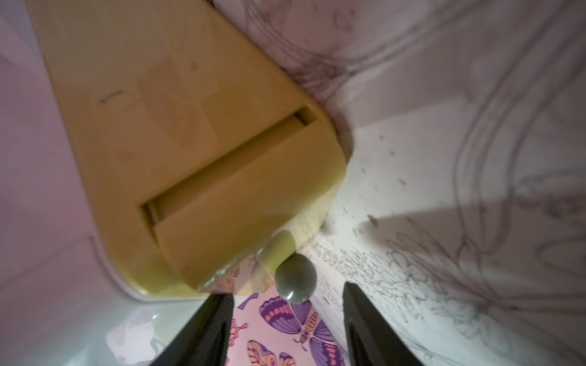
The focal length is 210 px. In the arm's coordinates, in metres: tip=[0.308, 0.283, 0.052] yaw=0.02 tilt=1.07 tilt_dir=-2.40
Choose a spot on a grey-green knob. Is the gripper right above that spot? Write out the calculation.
Grey-green knob: pixel (296, 275)
Where the gripper would land: (360, 235)
Gap right in the picture: about -0.007 m
Gap up in the picture: about -0.038 m
Picture right, in the arm's axes = (cos(yaw), sin(yaw)) = (cos(0.02), sin(0.02)) = (1.000, 0.020)
Picture up, in the arm's axes = (-sin(yaw), cos(yaw)) = (-0.020, 1.000)
Move = gap right * picture right + gap up * picture up = -0.007 * (1.000, 0.020) + (-0.038) * (-0.020, 1.000) = (-0.006, -0.038) m
New position = tip + move = (0.308, 0.283) + (-0.006, -0.038) = (0.302, 0.245) m
Length of the move = sqrt((-0.006)^2 + (-0.038)^2) = 0.038 m
Lined up (within 0.02 m)? 0.038 >= 0.02, so no
